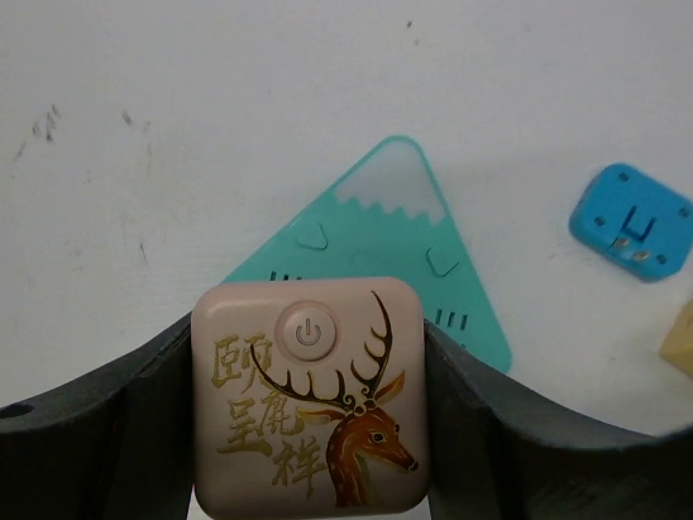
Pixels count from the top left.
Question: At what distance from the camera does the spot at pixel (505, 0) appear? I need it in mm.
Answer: 359 mm

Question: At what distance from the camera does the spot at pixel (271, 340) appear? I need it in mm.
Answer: 115 mm

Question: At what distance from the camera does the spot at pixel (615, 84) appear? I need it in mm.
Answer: 342 mm

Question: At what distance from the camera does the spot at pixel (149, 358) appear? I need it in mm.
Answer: 104 mm

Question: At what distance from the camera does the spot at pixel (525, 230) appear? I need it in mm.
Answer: 300 mm

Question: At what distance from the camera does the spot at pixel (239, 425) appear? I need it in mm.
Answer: 110 mm

